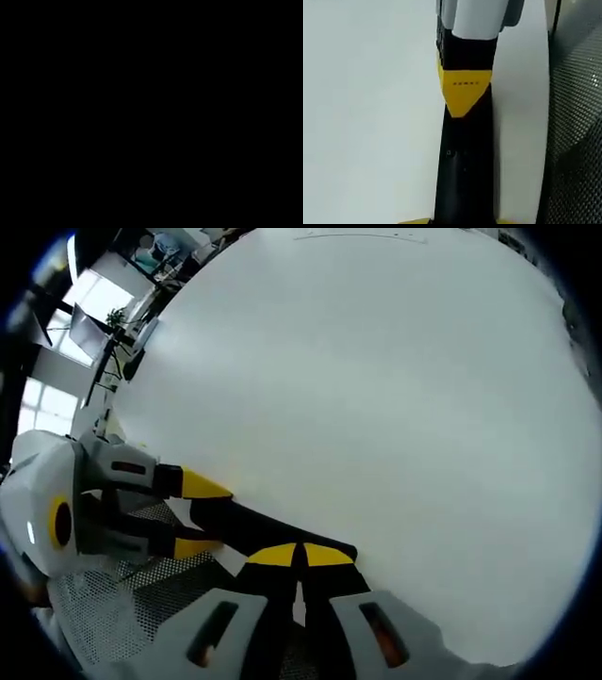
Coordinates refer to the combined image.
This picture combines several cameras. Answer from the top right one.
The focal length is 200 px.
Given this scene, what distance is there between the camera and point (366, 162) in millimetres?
151

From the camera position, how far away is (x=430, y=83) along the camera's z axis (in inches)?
7.47

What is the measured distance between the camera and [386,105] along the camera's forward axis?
18.0 centimetres

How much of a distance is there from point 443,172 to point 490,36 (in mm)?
95

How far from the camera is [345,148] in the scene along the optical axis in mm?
159

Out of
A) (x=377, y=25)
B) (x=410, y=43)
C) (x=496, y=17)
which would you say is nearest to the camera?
(x=496, y=17)

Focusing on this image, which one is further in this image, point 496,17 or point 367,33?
point 367,33

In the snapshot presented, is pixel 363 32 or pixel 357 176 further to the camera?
pixel 363 32

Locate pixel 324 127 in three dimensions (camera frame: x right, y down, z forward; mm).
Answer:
(-131, 14, 173)

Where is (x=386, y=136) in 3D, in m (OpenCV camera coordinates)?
(-0.056, 0.020, 0.163)

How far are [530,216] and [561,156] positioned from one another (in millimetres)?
56

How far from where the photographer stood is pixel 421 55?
0.701 feet

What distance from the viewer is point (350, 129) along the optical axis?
169 mm

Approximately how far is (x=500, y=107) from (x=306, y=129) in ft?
0.66

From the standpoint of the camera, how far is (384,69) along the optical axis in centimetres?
20.7

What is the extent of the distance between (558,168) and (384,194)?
0.14 metres

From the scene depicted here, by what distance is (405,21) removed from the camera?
0.852 feet
